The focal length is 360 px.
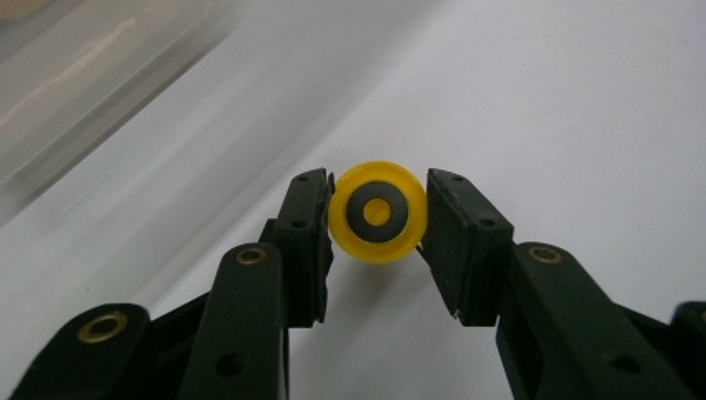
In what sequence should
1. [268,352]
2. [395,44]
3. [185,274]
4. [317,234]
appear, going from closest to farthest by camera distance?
[268,352], [317,234], [185,274], [395,44]

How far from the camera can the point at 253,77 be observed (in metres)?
0.154

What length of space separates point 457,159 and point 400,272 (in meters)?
0.049

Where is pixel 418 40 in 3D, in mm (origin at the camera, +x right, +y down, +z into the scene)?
(29, -70, 157)

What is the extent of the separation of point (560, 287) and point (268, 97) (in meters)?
0.127

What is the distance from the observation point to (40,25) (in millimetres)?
164

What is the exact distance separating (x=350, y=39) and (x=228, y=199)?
0.087 meters

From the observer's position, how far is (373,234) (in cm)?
9.4

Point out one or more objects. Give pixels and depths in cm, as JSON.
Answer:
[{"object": "small yellow wheel", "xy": [377, 210], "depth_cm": 9.4}]

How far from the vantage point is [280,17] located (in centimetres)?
16.3

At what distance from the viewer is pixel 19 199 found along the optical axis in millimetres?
140

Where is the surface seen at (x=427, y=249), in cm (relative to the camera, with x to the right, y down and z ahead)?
(2.0, 1.3, 10.0)

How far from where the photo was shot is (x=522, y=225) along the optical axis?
132 mm

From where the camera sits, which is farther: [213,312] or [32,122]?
[32,122]

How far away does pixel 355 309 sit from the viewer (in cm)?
12.5

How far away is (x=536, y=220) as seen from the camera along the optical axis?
133mm

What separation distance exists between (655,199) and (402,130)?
0.322ft
